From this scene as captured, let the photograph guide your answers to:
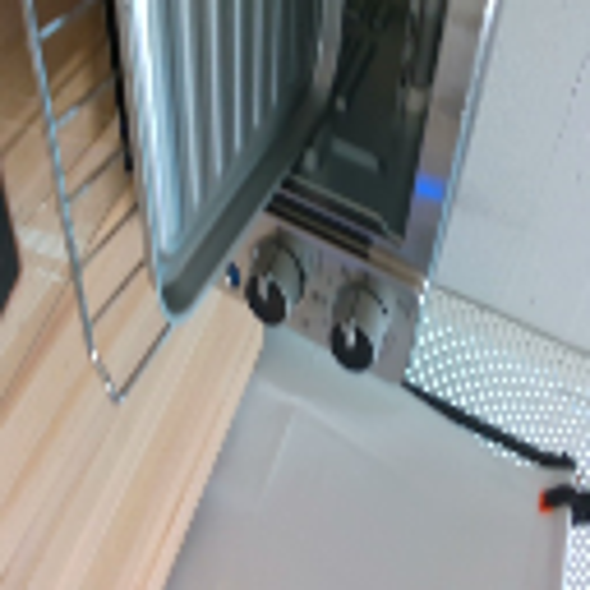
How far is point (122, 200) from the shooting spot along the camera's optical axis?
41.3cm

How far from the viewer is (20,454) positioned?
367 millimetres

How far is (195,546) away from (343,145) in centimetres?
53.3

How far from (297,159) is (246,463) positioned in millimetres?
540

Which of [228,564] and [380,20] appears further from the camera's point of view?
[228,564]

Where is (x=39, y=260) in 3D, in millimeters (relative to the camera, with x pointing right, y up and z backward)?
(-153, 15, -342)

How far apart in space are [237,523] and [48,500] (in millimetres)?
414

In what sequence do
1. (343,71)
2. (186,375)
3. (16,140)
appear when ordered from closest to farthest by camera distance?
(16,140)
(343,71)
(186,375)

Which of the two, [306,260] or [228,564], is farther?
[228,564]

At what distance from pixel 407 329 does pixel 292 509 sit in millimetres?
506

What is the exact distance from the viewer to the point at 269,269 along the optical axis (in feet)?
1.18

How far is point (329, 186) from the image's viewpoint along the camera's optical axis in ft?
1.19

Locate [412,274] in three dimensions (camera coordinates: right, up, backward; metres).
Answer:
(0.070, 0.009, -0.343)

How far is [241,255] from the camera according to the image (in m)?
0.39

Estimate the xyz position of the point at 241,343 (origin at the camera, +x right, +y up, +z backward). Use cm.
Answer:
(-7.3, -5.1, -77.5)

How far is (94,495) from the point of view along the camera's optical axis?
0.47 meters

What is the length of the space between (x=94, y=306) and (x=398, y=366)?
0.711 ft

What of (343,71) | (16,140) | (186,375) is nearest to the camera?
(16,140)

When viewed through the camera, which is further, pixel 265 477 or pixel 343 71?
pixel 265 477

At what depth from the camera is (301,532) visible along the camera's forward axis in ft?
2.62

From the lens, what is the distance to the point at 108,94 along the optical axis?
14.34 inches

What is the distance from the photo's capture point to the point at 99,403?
0.45 meters

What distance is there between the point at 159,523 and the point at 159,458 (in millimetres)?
75
